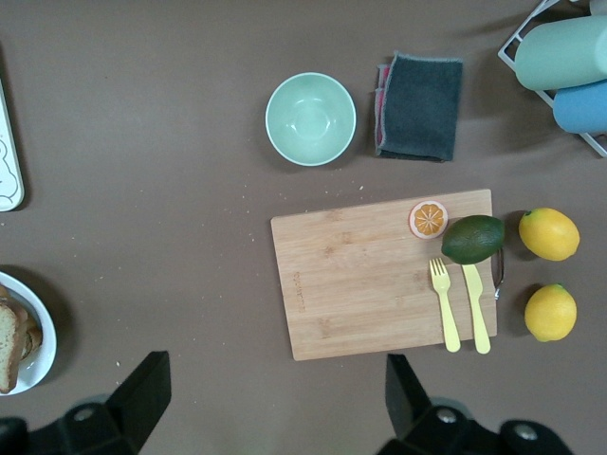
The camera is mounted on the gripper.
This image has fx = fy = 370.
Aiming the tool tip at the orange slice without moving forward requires 19.6 centimetres right and 3.1 centimetres up.
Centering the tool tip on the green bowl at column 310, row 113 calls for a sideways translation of 2.1 centimetres right.
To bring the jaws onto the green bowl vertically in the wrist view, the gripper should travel 18.1 centimetres up.
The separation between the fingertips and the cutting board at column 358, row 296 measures 42.0 centimetres.
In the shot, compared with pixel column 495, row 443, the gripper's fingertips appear higher.
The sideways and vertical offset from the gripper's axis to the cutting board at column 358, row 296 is 9.7 centimetres right and 9.1 centimetres down.
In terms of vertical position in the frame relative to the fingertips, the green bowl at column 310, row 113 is further up.
